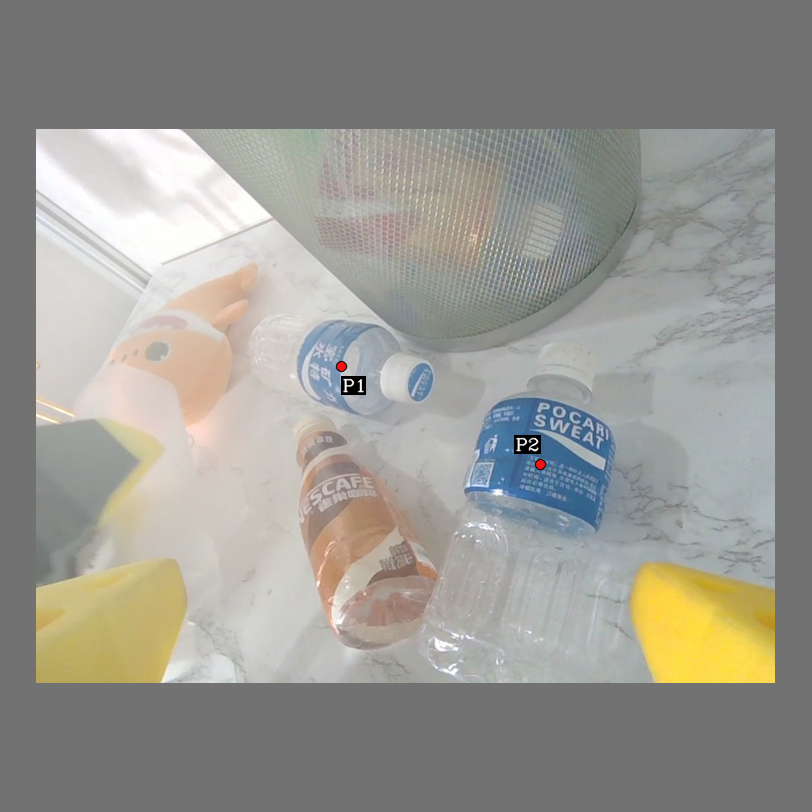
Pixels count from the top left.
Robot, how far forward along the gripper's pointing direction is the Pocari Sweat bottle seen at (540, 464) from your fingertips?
9.4 centimetres
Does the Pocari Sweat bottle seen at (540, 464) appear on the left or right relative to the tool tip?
right
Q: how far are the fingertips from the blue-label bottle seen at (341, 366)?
21.0 centimetres
